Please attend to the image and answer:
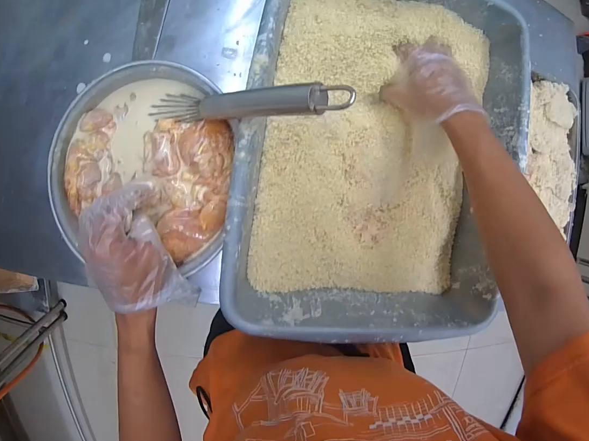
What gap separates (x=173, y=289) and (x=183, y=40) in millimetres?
347

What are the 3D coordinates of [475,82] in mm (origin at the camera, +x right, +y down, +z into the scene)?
(250, -201, 389)

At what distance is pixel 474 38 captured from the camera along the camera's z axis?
374 mm

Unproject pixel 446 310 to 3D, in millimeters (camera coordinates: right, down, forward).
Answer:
(193, 117, 384)

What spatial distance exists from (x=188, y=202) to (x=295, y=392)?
21.8 cm

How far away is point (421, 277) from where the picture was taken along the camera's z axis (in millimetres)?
444

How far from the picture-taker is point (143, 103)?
0.331 m

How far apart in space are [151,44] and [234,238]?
327mm

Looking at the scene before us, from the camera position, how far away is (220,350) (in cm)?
49.5

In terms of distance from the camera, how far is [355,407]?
25.4 cm

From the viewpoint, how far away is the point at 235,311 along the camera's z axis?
321 mm

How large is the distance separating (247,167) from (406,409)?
0.856 feet

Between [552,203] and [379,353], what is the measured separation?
0.415m

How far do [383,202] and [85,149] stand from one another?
38.2 centimetres

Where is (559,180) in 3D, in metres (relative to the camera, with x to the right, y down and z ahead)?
(0.476, -0.079, 0.458)

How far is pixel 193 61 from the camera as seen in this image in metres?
0.419

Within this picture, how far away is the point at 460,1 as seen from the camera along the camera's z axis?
32.9 cm

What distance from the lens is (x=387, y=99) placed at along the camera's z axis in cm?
40.5
